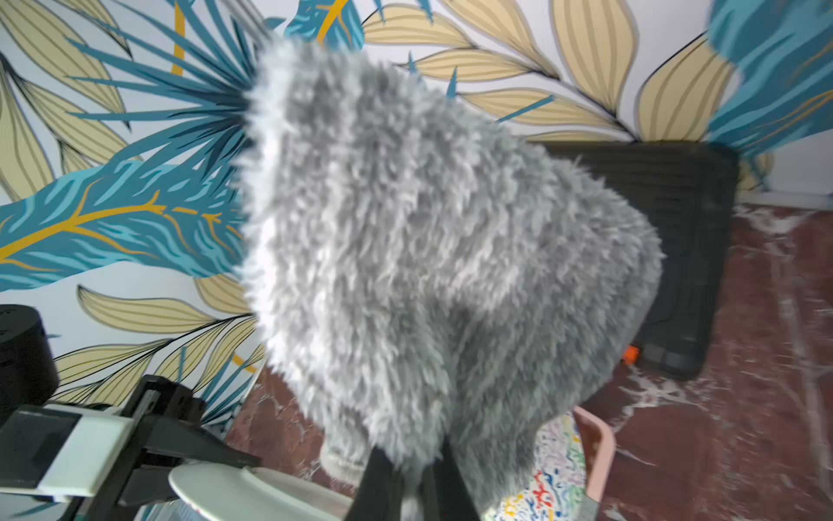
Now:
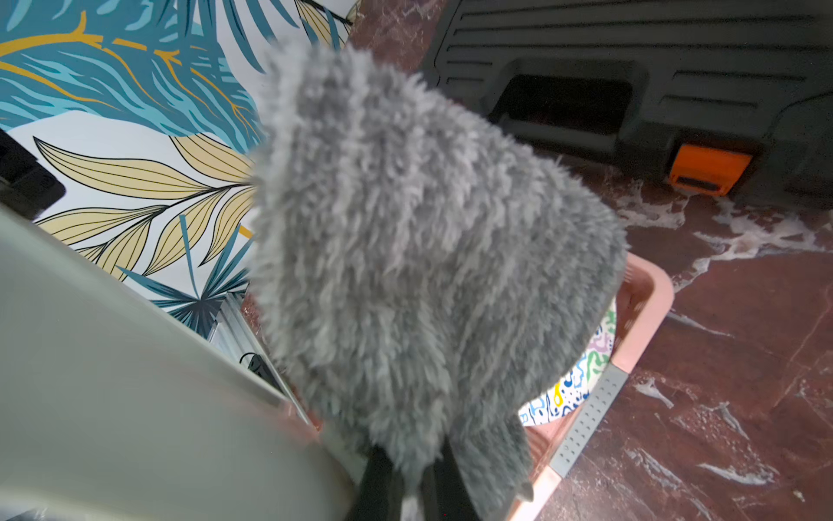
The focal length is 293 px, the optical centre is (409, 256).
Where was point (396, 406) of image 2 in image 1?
moved
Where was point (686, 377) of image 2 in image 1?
[635, 502]
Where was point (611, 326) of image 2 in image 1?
[581, 464]
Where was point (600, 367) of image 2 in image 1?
[579, 498]
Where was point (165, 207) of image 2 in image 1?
[170, 341]
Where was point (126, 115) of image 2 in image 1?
[163, 263]
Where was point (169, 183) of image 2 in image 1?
[181, 317]
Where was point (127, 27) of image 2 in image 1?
[187, 199]
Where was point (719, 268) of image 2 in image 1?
[638, 413]
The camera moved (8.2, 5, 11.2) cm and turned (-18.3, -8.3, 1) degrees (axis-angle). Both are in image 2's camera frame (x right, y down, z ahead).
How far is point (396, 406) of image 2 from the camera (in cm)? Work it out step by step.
In image 1: it moved, so can't triangulate
Depth ≈ 7.1 cm
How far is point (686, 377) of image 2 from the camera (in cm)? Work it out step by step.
In image 1: (635, 502)
Lens distortion: small, but non-square pixels can throw off triangulation
Depth ≈ 23.2 cm
